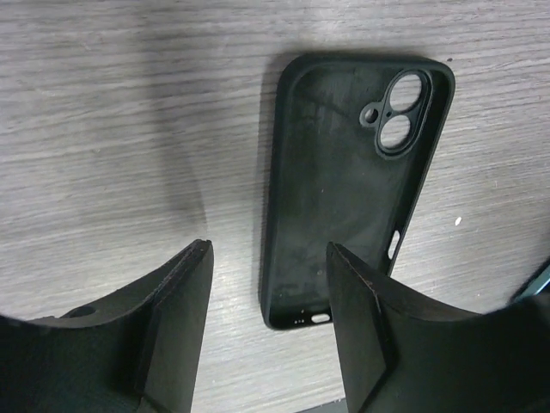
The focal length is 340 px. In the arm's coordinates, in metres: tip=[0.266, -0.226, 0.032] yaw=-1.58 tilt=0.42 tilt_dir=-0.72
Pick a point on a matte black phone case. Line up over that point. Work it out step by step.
Matte black phone case: at (345, 189)
Where the gripper would land: (257, 225)
Error right in the image ≈ 0.044 m
Error up in the image ≈ 0.014 m
Image right, in the arm's axes = (cos(yaw), sin(yaw)) = (cos(-1.58), sin(-1.58)) = (-0.009, -1.000)
Image up, in the arm's axes = (-sin(yaw), cos(yaw)) = (1.000, -0.009)
Move = error right * image right + error up * image up = 0.044 * (-0.009, -1.000) + 0.014 * (1.000, -0.009) = (0.014, -0.044) m
Target = tip + move = (0.266, -0.226) + (0.014, -0.044) = (0.280, -0.270) m
Length of the move = sqrt(0.014^2 + (-0.044)^2) = 0.046 m
Already lined up (within 0.02 m)? 0.046 >= 0.02, so no
